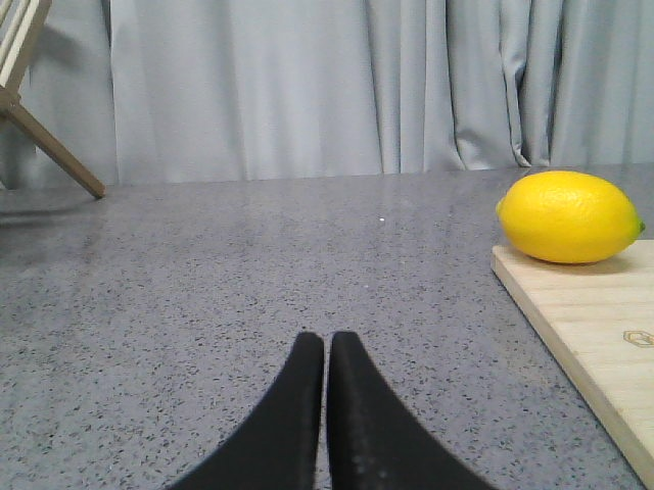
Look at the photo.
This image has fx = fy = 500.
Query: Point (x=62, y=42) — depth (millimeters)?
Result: Around 652 mm.
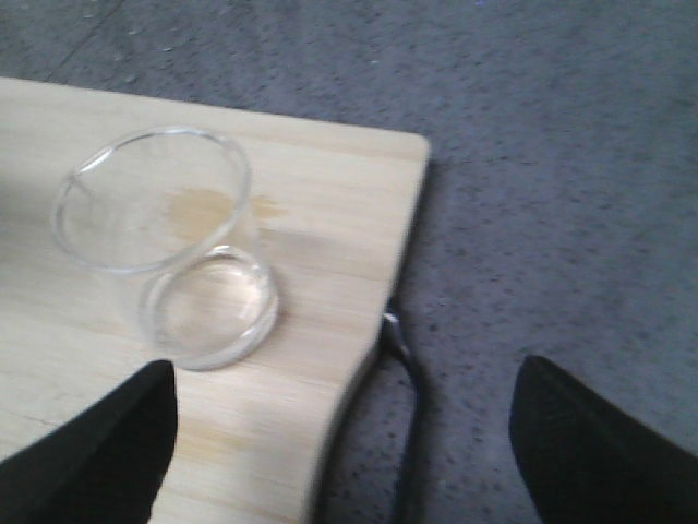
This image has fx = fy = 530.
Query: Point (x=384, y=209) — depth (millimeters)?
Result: Around 207 mm.
